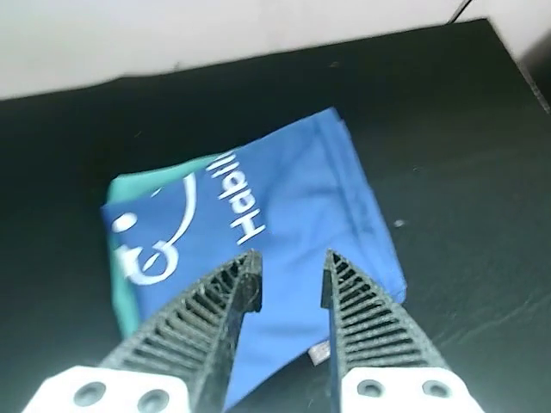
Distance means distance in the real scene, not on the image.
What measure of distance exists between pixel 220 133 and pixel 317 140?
11.0 cm

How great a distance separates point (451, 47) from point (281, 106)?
200mm

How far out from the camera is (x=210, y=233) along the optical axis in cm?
27.0

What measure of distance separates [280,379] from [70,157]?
25.3cm

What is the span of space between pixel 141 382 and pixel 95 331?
245mm

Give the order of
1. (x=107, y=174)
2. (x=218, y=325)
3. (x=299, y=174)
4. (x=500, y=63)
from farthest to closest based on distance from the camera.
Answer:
(x=500, y=63) > (x=107, y=174) > (x=299, y=174) > (x=218, y=325)

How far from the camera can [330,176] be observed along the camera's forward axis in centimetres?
28.3

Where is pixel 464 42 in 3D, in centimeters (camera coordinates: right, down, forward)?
(20.7, -17.0, 42.2)

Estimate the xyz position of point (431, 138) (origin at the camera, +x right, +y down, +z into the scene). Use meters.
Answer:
(0.152, -0.060, 0.373)

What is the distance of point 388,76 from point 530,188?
0.170 m

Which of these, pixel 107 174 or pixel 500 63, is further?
pixel 500 63

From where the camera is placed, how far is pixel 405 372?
3.09 inches

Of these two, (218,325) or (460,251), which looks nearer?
(218,325)

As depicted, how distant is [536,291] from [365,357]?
311mm

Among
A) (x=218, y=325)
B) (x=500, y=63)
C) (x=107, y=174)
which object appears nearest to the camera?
(x=218, y=325)

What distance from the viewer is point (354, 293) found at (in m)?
0.108

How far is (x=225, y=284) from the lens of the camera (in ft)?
0.390

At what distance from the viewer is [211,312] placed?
0.103 metres

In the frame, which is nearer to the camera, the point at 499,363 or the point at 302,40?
the point at 499,363

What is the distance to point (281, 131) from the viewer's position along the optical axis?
29.3cm

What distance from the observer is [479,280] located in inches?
12.71

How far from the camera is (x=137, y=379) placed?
7.6cm

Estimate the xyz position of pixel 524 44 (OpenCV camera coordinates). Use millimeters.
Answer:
(338, -209, 522)
